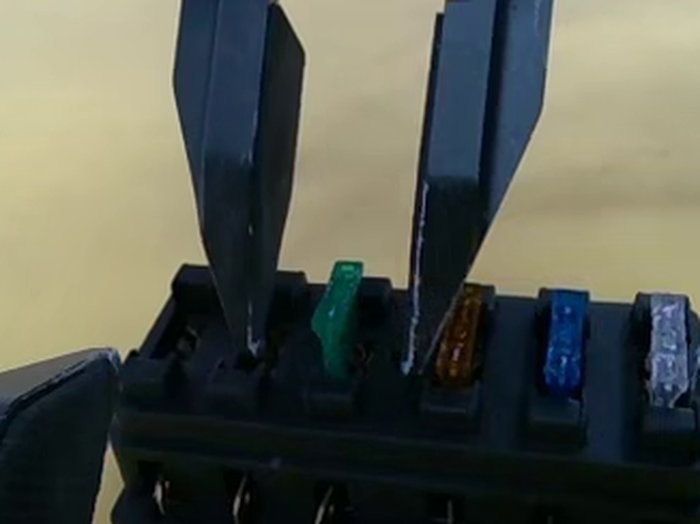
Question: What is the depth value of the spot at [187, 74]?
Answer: 4.9 inches.

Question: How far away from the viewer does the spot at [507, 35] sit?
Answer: 4.6 inches.

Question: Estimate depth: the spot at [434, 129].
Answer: 4.6 inches.

